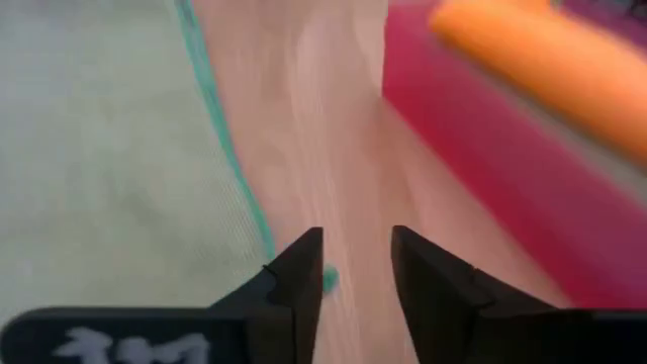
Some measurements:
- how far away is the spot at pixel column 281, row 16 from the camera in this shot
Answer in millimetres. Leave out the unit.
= 350
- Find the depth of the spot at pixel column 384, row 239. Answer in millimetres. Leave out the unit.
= 184
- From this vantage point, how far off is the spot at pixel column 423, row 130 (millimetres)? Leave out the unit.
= 237
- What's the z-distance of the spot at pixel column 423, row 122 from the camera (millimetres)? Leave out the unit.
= 234
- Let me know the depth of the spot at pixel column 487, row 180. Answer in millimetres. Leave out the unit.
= 193
